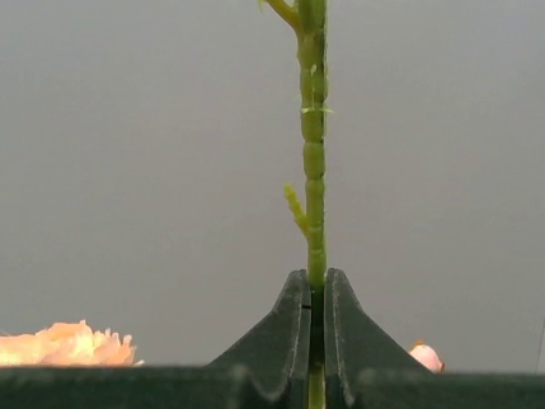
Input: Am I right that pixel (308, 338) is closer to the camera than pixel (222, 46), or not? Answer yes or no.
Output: Yes.
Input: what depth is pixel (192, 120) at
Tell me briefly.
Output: 52.6 centimeters.
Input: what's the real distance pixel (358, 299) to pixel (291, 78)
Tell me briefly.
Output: Around 25.2 centimeters, point to point.
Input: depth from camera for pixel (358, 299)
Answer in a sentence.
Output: The depth is 55.6 centimeters.
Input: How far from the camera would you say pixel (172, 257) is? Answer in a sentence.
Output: It's 54.8 centimeters away.
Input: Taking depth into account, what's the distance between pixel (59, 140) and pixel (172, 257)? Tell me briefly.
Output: 16.4 centimeters
